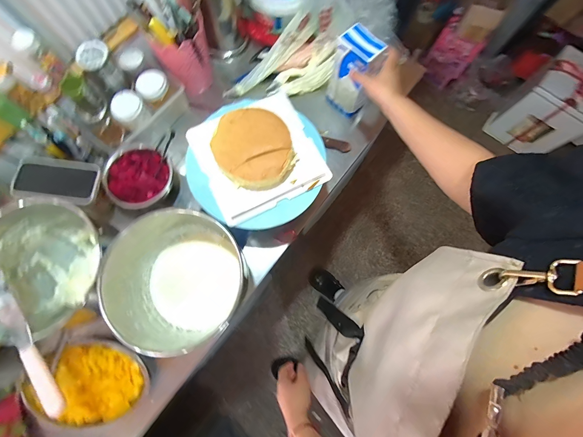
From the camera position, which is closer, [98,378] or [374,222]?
[98,378]

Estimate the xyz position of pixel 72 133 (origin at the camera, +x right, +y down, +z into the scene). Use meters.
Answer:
(-0.509, -0.198, 0.636)

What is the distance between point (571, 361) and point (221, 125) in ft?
1.814

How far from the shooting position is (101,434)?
2.266ft

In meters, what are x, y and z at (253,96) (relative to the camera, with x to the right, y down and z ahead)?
(-0.110, -0.354, 0.793)

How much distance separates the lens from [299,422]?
0.485 metres

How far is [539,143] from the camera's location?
154.8cm

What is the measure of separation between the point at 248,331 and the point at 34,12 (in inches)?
50.57

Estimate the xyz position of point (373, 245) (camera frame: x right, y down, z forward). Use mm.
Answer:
(437, 146, 1464)

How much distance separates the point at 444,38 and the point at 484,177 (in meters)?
1.666

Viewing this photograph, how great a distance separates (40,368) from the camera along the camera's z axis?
421mm

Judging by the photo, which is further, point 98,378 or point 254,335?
point 254,335

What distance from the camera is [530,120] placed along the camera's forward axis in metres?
1.487

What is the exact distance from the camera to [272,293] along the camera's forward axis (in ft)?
4.564

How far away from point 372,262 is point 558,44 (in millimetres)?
1678

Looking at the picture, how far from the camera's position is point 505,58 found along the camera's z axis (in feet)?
5.097

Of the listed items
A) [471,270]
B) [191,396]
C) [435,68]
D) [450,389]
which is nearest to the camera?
[450,389]

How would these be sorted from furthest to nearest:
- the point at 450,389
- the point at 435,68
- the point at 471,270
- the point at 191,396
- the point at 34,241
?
the point at 435,68, the point at 191,396, the point at 34,241, the point at 471,270, the point at 450,389

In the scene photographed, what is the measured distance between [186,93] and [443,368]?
2.626 ft

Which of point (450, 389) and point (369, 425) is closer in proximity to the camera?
point (450, 389)

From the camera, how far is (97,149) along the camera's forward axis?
681 mm

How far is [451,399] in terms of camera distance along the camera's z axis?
182mm

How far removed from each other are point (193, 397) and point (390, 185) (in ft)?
4.702
